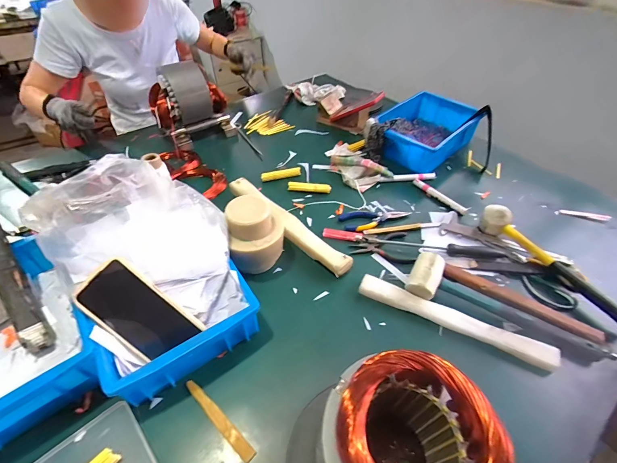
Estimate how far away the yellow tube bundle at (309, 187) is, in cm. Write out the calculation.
Edge pixels: (287, 186), (331, 189)
True size parallel to the image plane: about 10.5 cm
Apparent size = sqrt((331 - 287)^2 + (189 - 186)^2) = 44 px
Focal length: about 310 px
Distance from the camera = focal length * true size / apparent size = 310 * 10.5 / 44 = 74.0 cm
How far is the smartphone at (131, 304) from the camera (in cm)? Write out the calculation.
Edge pixels: (92, 274), (177, 346)
True size parallel to the image plane: about 14.8 cm
Apparent size = sqrt((177 - 92)^2 + (346 - 274)^2) = 111 px
Distance from the camera = focal length * true size / apparent size = 310 * 14.8 / 111 = 41.3 cm
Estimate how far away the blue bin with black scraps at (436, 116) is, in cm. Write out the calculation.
Edge pixels: (375, 116), (485, 116)
True size parallel to the image plane: about 31.0 cm
Apparent size = 485 - 375 = 110 px
Distance from the camera = focal length * true size / apparent size = 310 * 31.0 / 110 = 87.4 cm
